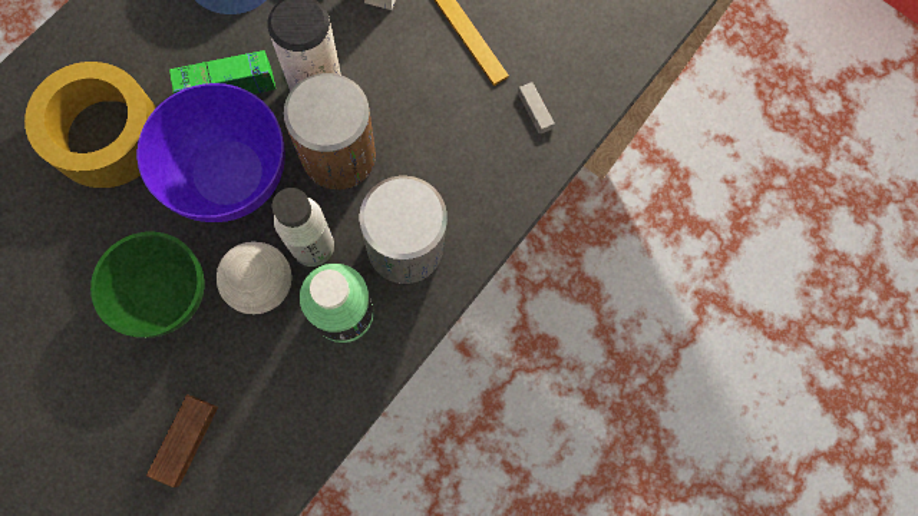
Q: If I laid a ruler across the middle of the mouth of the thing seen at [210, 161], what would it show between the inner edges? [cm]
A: ~12.6 cm
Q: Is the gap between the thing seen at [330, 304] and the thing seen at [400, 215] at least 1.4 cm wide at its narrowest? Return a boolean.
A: true
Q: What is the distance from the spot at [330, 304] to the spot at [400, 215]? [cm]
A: ~9.6 cm
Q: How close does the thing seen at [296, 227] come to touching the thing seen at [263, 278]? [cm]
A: ~0.7 cm
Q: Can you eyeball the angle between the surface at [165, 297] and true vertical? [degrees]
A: ~90°
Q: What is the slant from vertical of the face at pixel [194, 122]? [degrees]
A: ~33°
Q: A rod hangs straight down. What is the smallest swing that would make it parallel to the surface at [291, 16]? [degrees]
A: ~90°
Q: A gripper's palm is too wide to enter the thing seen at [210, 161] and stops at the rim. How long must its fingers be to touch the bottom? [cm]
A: ~6.2 cm
